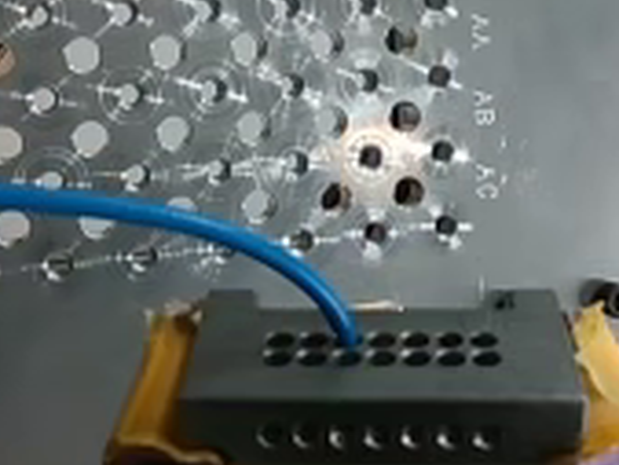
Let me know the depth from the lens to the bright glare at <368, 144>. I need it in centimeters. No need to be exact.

29 cm.

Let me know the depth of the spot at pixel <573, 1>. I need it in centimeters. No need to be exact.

29 cm.

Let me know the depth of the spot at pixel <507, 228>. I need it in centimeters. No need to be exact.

30 cm.

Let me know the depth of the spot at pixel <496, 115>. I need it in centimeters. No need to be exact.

29 cm.

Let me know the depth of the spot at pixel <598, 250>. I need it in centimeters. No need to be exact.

31 cm.

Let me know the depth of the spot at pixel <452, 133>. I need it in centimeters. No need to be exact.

29 cm.

